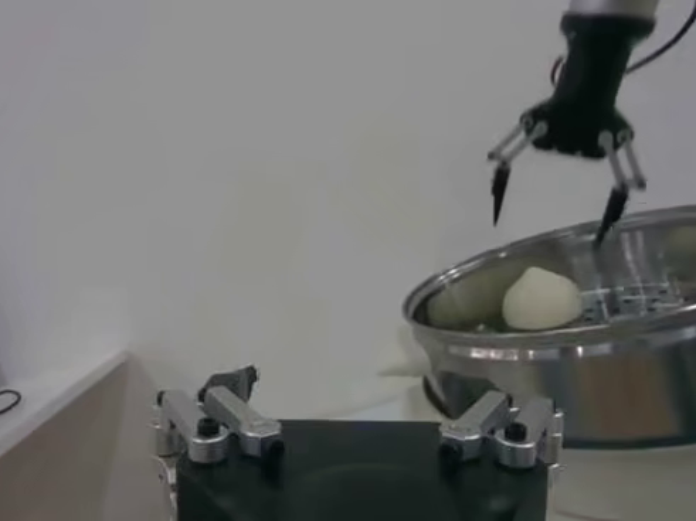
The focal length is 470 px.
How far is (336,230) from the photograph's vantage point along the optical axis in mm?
688

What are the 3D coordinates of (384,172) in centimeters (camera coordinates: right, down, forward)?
(5.2, -12.7, 67.3)

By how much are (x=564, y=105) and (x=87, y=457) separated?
847 millimetres

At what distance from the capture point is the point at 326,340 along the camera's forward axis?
716 millimetres

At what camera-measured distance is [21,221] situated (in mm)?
684

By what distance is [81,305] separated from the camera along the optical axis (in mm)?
706

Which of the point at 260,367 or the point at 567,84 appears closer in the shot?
the point at 567,84

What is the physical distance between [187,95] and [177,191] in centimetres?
13.9

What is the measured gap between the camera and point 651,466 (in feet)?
0.899

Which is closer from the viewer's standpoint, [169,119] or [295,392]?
[169,119]

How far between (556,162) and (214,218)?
0.497 m

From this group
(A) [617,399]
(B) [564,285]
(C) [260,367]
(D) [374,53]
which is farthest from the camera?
(C) [260,367]

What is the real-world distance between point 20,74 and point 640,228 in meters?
0.824

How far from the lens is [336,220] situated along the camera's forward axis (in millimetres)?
686

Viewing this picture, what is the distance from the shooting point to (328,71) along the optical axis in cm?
65.4

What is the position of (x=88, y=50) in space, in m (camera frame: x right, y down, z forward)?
(-0.373, -0.302, 0.651)

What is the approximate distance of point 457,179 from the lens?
672 mm

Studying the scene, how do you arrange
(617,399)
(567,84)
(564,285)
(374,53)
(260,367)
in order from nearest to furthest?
(617,399) → (567,84) → (564,285) → (374,53) → (260,367)

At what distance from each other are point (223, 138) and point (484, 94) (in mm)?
373

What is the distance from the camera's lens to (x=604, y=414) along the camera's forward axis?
0.275 m

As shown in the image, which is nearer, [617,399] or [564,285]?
[617,399]

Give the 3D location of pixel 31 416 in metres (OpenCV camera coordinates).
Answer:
(-0.352, 0.174, 0.500)

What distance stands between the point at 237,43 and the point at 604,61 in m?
0.480
